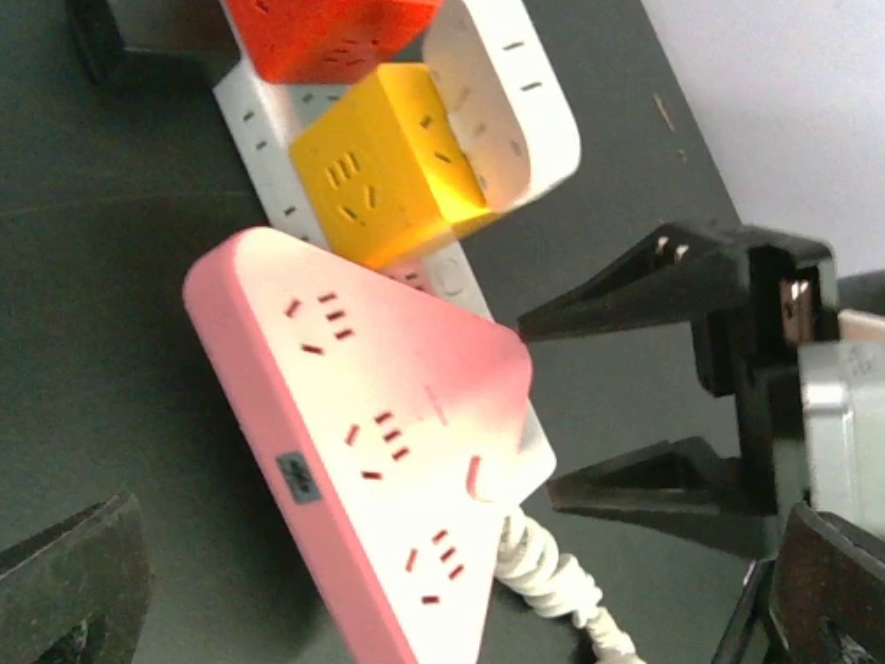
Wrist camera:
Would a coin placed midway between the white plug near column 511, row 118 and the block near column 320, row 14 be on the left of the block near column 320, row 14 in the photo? no
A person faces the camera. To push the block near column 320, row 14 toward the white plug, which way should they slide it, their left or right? left
